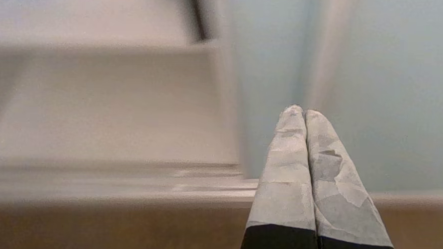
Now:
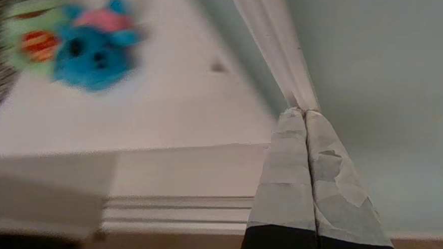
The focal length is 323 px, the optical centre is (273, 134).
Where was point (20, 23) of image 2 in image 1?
out of view
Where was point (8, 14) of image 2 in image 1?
out of view
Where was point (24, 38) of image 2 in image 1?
out of view
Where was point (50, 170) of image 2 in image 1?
out of view
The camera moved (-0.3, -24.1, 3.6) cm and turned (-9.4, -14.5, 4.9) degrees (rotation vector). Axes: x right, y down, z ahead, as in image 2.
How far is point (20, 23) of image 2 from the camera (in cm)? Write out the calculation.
In image 1: out of view, so can't triangulate
Depth by eye ~ 61.7 cm
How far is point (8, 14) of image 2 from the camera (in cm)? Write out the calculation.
In image 1: out of view, so can't triangulate
Depth by eye ~ 62.7 cm
